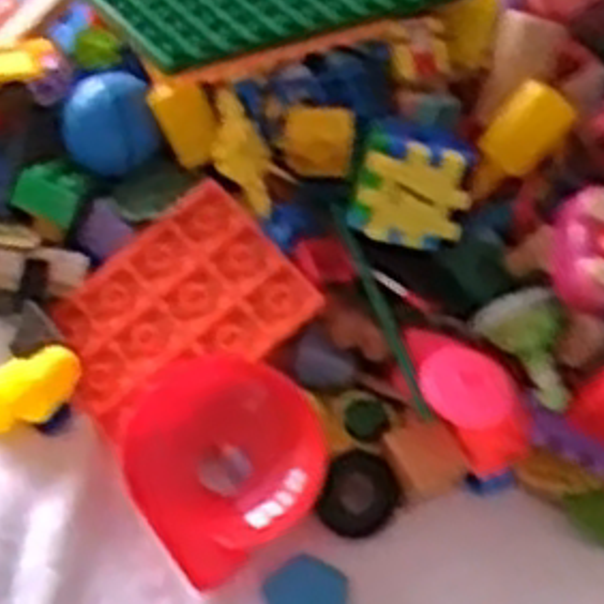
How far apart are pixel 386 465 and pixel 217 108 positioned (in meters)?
0.20

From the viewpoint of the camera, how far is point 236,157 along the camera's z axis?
2.427 ft

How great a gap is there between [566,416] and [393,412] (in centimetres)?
8.4

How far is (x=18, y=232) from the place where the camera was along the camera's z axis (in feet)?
2.49

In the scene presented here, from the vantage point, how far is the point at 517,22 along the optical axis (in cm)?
74.1

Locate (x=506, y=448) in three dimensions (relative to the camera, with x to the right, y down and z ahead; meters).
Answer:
(0.094, 0.068, 0.692)

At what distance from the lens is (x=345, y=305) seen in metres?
0.71

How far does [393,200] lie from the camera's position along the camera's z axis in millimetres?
702

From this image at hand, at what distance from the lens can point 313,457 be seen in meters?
0.66

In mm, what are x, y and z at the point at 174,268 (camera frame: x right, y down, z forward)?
(-64, -17, 729)

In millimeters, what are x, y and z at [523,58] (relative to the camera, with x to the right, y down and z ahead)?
(112, -124, 746)

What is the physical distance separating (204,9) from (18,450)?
23.4 cm

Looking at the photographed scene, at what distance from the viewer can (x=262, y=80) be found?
72.2 centimetres

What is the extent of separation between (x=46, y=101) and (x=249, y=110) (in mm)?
123

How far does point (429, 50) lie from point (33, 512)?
31.2cm

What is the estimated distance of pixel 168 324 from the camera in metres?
0.72

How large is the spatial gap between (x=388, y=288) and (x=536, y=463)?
4.26 inches

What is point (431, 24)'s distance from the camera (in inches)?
29.83
